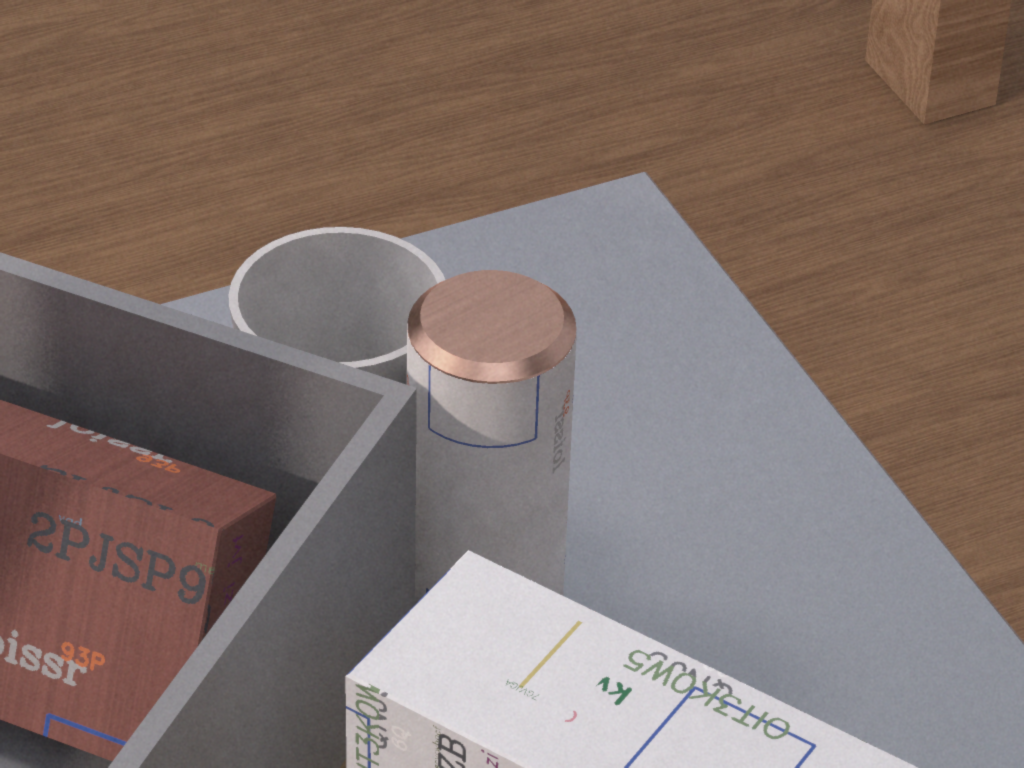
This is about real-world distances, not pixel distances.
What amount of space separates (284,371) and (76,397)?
88 mm

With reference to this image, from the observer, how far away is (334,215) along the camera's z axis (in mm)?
2371

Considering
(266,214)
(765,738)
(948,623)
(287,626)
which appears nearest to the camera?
(765,738)

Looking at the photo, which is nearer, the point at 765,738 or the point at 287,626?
the point at 765,738

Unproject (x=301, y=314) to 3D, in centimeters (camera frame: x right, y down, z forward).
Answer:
(-7.1, -2.4, 112.6)

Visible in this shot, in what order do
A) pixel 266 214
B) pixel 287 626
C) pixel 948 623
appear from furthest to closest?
pixel 266 214 > pixel 948 623 > pixel 287 626

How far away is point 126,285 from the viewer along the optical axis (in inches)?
90.83

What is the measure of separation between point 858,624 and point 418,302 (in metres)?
0.201

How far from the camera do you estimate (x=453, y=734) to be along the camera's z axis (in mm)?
883

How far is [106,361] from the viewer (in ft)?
3.536

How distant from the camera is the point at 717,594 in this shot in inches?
44.89

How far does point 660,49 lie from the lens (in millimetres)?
2532

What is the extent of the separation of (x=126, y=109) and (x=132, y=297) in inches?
55.71

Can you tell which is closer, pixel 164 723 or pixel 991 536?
pixel 164 723

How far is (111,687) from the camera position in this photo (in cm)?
104.3

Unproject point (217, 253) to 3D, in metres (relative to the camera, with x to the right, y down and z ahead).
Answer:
(-0.207, -0.092, 2.336)

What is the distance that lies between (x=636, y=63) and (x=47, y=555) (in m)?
1.525

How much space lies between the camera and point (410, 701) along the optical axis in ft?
2.916

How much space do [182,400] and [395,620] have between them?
0.327 ft

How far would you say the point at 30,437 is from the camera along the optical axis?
105.5cm

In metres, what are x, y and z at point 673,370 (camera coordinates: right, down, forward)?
(0.060, -0.005, 1.227)

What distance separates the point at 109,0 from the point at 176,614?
1.590m
